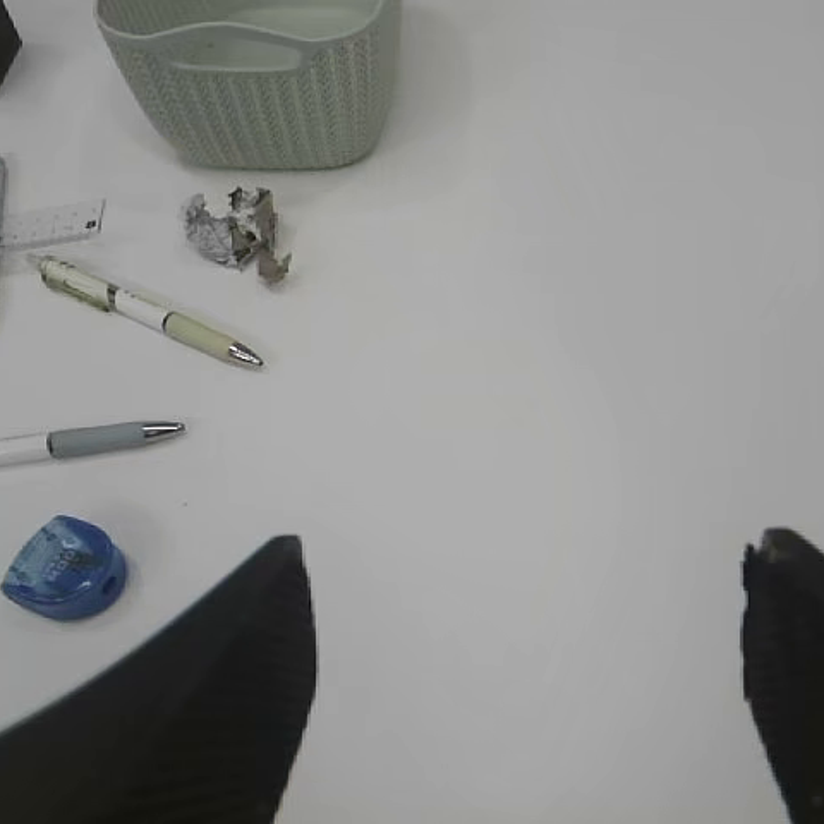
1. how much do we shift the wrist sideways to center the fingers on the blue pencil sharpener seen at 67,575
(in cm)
Around 17.4 centimeters to the left.
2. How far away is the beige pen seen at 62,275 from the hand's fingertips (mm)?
That's about 403 millimeters.
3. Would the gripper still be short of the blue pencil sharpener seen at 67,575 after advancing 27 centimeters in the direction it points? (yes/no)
no
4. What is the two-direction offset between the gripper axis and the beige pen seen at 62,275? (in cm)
It's 23.1 centimeters to the left and 5.8 centimeters down.
